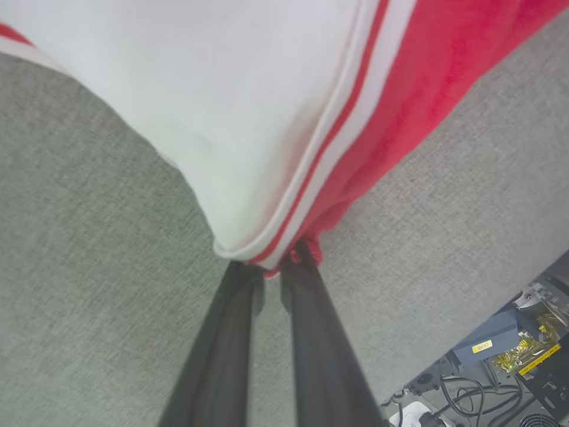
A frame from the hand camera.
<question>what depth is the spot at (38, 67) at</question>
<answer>84 millimeters</answer>
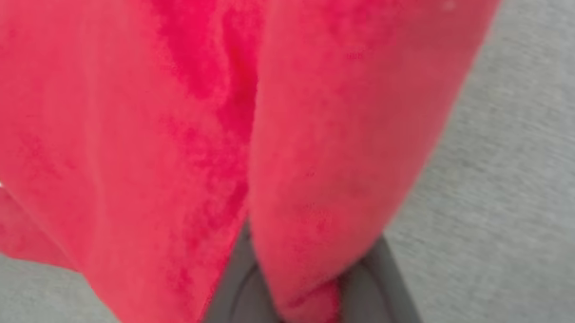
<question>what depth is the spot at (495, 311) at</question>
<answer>179 millimeters</answer>
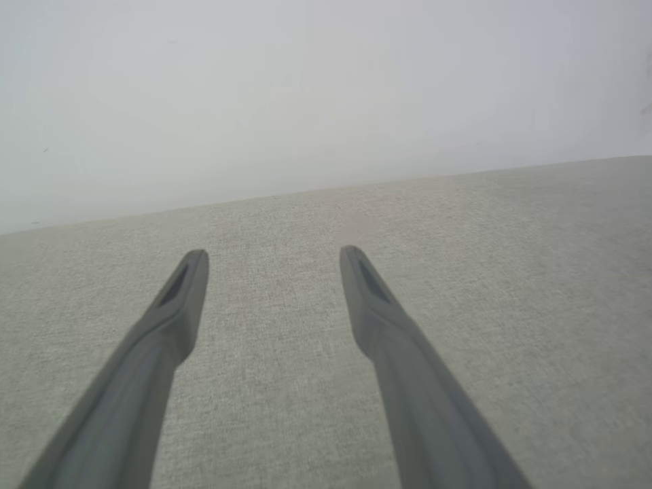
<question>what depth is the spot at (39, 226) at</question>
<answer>482 millimeters</answer>
